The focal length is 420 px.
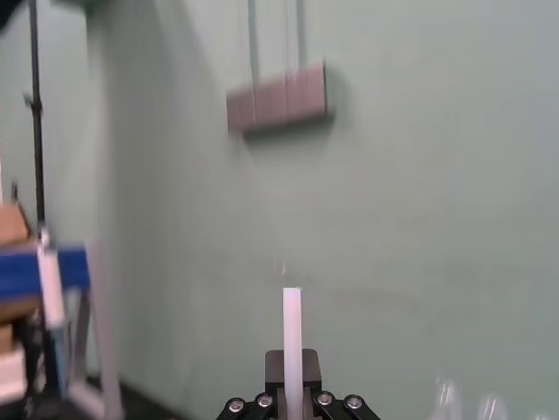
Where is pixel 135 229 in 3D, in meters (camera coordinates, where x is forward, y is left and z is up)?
(1.269, 0.440, -0.060)

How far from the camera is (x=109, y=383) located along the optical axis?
617 mm

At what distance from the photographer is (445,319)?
0.637 metres

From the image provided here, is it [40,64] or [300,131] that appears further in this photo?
[40,64]

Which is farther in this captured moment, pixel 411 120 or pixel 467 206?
pixel 411 120

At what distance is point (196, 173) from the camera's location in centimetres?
104.7

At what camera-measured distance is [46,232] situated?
0.596 m

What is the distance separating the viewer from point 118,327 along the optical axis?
137.5 centimetres

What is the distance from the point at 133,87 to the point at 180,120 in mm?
276

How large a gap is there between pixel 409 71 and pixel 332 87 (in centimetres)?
14.3

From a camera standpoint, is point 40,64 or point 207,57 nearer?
point 207,57

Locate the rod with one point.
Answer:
[291, 343]

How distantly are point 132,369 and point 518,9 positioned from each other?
134.3cm

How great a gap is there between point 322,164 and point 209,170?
1.102ft

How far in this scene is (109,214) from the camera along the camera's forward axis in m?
1.385

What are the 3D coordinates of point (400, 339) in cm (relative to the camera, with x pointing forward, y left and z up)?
(68.8, -19.8, -21.1)

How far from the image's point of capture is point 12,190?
2.267 meters

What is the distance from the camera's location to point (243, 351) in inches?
37.49
